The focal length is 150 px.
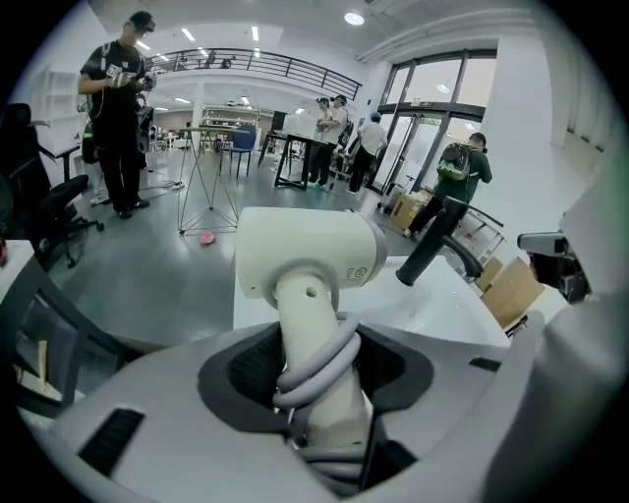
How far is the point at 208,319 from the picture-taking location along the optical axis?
508 mm

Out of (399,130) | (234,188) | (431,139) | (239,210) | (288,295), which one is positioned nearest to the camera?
(288,295)

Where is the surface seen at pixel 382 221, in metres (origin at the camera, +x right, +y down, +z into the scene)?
(1.008, -0.440, 2.057)

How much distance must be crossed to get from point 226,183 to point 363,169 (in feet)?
7.64

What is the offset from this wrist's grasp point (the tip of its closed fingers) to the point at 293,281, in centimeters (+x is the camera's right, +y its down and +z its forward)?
(-2.1, -3.5, -2.0)

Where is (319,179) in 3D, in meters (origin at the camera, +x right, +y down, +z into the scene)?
(0.092, -1.268, 2.453)

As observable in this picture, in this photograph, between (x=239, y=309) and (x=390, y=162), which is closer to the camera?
(x=239, y=309)

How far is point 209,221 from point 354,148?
442.6 cm

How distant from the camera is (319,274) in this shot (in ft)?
0.32

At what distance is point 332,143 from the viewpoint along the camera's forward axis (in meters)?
1.96

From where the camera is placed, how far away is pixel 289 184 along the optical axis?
2.11 meters

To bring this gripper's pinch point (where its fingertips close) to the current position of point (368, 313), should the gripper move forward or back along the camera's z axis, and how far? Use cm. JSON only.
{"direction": "forward", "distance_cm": 8.4}

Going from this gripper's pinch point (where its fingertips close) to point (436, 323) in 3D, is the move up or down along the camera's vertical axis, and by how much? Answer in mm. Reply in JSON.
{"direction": "down", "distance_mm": 75}

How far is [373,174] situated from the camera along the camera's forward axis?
3.81m

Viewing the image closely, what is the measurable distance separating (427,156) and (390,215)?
6.040 ft

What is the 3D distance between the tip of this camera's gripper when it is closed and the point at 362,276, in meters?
0.04

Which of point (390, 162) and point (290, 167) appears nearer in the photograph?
point (290, 167)

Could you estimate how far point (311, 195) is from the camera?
6.695 ft

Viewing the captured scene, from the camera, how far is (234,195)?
4.689 ft

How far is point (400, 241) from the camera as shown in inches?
67.43

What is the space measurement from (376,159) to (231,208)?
4.12 m

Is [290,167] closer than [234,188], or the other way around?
[234,188]

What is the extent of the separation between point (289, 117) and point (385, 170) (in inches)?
118.89

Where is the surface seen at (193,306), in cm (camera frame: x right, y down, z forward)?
(-53.1, 24.0, 51.9)

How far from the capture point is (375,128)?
2.06 m

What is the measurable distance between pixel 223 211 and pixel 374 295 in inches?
52.16

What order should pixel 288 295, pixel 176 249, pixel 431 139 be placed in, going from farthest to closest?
1. pixel 431 139
2. pixel 176 249
3. pixel 288 295
